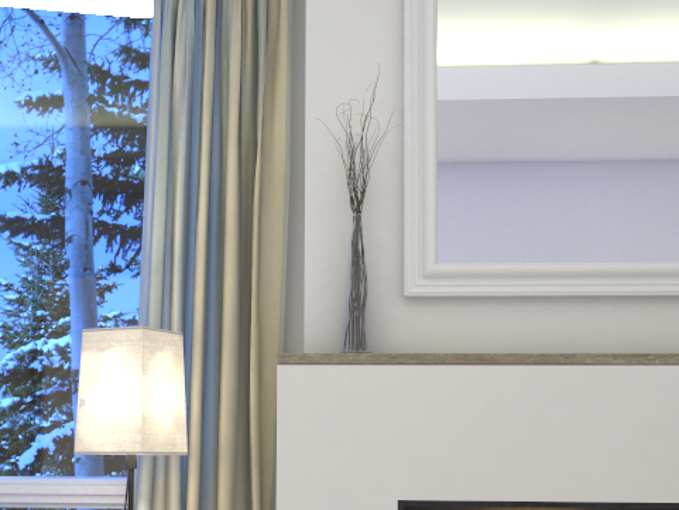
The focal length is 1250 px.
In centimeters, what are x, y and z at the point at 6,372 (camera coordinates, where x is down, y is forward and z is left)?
(34, 359, 98)

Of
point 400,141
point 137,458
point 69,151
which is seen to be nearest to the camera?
point 400,141

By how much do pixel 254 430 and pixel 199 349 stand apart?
0.88 ft

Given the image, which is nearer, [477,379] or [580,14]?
[477,379]

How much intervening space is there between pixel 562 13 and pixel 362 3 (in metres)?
0.50

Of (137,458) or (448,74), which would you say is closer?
(448,74)

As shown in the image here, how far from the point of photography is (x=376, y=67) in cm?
324

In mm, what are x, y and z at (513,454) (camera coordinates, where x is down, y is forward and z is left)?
(474, 2979, -413)

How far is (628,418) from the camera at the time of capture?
9.81 feet

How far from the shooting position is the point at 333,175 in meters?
3.20

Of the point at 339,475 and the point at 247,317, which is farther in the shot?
the point at 247,317

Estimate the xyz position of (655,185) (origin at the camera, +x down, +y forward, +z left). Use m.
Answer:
(-0.16, 3.17, -0.77)

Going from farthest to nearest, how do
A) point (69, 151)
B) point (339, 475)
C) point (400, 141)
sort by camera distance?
point (69, 151), point (400, 141), point (339, 475)

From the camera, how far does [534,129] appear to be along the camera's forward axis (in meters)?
3.20

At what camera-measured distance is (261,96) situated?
11.6ft

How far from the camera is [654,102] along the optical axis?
321cm

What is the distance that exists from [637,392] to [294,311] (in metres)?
1.00

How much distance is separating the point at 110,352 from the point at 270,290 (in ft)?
1.83

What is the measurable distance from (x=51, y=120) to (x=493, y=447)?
1.66 meters

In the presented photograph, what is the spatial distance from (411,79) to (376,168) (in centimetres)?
24

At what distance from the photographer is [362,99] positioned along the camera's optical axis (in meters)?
3.23

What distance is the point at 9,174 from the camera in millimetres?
3691

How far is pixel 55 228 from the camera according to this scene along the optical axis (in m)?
3.66
